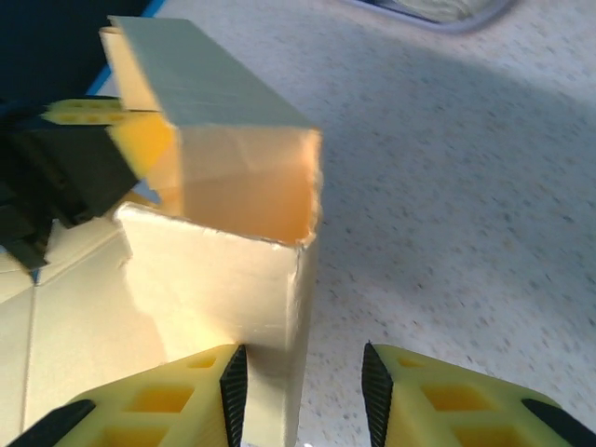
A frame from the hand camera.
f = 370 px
In this image, is the point at (x=211, y=88) over 0.2 m away from the camera? Answer yes or no.
no
Roughly how far is the point at (x=340, y=69) from the point at (x=568, y=183) in the actual scene? No need to be exact.
approximately 0.20 m
farther from camera: the point at (x=568, y=183) than the point at (x=340, y=69)? Answer yes or no.
no
Pick the farther one: the point at (x=189, y=196) or the point at (x=528, y=140).
the point at (x=528, y=140)
Would the point at (x=534, y=154) be more than 0.1 m from the camera in this shot? Answer yes or no.
yes
Straight-line distance, the point at (x=569, y=223) to the point at (x=528, y=140)? No need to be exact.
approximately 0.06 m
how far away is the point at (x=569, y=223) from the camera in this shot
No need to be exact.
approximately 0.19 m
how far the point at (x=189, y=196) from the point at (x=534, y=154)
No need to be exact.
approximately 0.20 m
